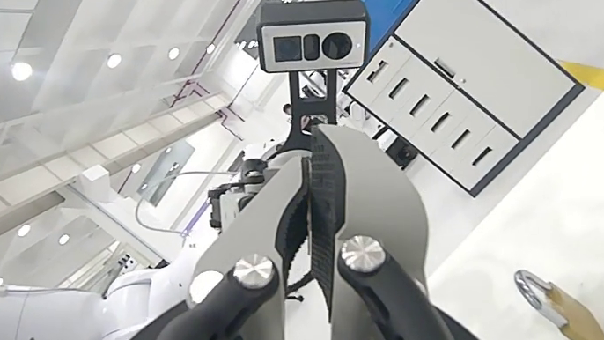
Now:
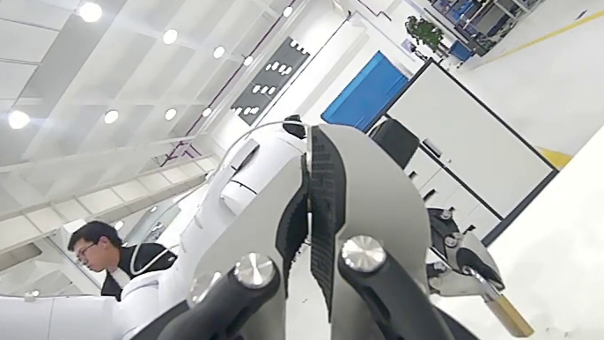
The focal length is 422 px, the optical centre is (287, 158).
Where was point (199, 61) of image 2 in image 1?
out of view
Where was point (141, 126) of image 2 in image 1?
[146, 68]
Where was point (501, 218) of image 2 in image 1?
[519, 139]
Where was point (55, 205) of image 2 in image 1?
[71, 153]
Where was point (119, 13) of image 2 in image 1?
out of view
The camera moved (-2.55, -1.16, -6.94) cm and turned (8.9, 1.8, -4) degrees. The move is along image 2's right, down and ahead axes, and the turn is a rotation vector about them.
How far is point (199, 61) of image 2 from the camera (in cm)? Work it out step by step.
Same point in image 1: out of view, so can't triangulate
Estimated depth ~ 606.7 cm
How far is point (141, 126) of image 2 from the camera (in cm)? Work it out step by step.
Same point in image 1: (146, 68)
Lens distortion: small
With the camera's turn undone = (146, 68) rotated by (-8.9, -1.8, 4) degrees = (139, 124)
Disparity in x = 139 - 141 = -2 px, too small to triangulate
Estimated depth ~ 604.9 cm
